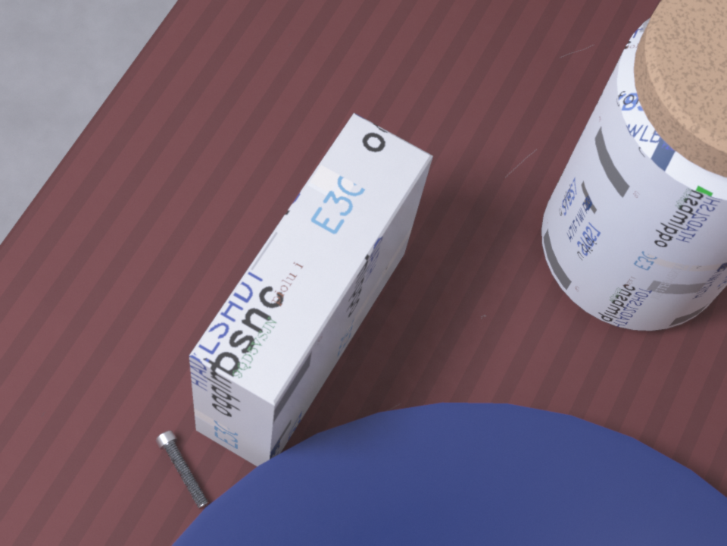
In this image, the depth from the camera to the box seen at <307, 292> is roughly 14.3 inches.
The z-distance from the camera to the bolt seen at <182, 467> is 16.2 inches.
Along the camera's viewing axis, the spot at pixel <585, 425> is 16.2 inches out.
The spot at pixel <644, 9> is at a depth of 19.8 inches.
